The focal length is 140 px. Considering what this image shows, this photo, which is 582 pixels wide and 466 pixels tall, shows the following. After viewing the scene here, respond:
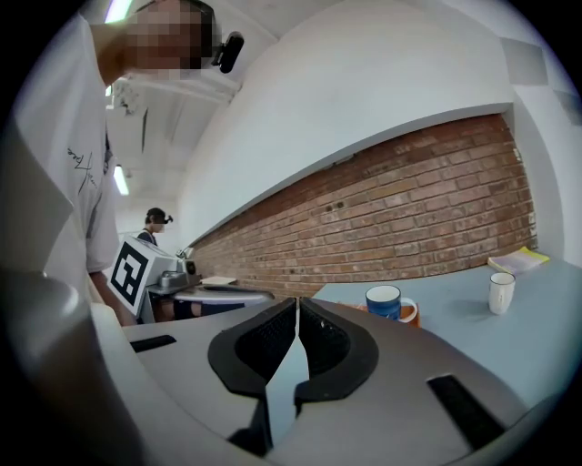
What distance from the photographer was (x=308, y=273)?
883 mm

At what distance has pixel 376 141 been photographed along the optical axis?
0.505 meters

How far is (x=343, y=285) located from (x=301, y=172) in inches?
26.04

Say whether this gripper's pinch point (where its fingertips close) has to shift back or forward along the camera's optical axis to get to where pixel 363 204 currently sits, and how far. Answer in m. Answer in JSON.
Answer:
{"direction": "forward", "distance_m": 0.539}

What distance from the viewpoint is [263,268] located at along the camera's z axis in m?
1.170

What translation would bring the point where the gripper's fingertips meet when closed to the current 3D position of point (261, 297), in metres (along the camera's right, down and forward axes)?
(-0.033, 0.019, 0.035)

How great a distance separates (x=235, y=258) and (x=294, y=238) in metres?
0.919

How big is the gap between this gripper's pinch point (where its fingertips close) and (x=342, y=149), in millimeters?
652

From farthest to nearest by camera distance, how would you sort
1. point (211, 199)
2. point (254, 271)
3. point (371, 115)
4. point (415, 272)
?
point (211, 199)
point (254, 271)
point (415, 272)
point (371, 115)

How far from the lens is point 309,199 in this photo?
82.9 cm

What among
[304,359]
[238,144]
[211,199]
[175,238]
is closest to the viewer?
[304,359]

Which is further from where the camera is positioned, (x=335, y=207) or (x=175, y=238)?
(x=175, y=238)

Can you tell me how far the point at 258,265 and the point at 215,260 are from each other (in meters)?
1.124

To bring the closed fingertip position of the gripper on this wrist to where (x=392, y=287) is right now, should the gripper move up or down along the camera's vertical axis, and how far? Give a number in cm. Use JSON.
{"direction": "down", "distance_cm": 7.4}

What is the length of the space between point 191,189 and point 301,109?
2.386 meters

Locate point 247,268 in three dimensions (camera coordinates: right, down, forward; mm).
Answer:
(-504, 376, 1333)

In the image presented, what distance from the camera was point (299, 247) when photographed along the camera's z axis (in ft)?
2.980

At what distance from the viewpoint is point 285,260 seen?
99.7 centimetres

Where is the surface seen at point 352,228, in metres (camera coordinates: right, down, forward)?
(0.288, -0.016, 0.692)

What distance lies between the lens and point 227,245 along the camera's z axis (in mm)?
1561

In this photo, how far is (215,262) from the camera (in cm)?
192.5

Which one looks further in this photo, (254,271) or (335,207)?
(254,271)

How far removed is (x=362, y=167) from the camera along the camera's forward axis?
0.623 meters

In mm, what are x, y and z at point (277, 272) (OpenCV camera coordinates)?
(-155, 323, 1066)

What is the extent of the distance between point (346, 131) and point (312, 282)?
87.0cm

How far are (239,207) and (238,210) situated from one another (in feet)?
0.252
